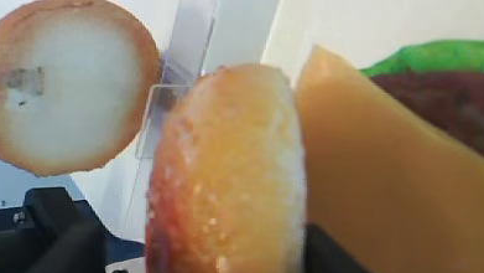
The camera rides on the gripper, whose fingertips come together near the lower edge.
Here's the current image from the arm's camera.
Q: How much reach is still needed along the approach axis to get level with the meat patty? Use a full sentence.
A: The forward distance from the fingertips along the gripper's pointing direction to the meat patty is 0.027 m.
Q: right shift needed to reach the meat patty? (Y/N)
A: Y.
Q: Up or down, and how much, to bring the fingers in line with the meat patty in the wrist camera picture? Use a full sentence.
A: The up/down offset of the meat patty from the tool axis, in the gripper's own frame, is 0.024 m up.
